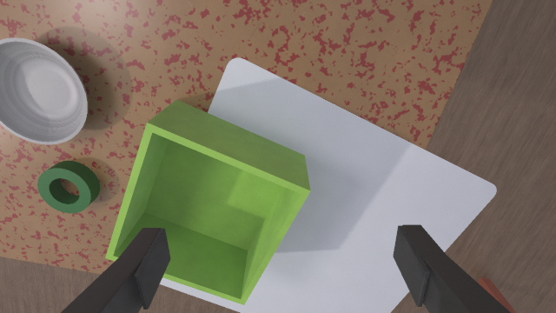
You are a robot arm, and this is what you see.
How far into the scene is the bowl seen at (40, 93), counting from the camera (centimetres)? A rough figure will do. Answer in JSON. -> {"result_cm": 31}
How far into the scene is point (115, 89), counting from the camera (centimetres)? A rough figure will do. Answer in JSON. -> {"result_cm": 31}
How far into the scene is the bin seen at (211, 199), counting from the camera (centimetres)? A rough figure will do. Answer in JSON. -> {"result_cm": 36}
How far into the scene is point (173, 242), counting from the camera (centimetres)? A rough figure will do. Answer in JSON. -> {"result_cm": 35}
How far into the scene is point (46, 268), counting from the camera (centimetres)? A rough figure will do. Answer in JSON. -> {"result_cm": 164}
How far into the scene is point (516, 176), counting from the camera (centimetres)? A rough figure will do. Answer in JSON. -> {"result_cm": 140}
